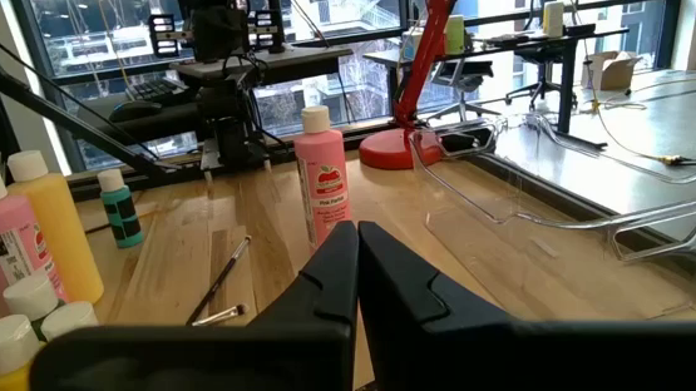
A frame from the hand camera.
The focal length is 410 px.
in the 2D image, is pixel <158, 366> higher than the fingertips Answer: no
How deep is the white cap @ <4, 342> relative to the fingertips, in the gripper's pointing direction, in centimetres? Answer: 8.2
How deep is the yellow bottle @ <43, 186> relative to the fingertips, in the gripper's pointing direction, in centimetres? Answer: 24.2
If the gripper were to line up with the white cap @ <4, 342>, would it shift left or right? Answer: left
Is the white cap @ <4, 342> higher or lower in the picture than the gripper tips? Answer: lower
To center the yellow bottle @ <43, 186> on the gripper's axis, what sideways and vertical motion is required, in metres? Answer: 0.266 left; 0.091 down
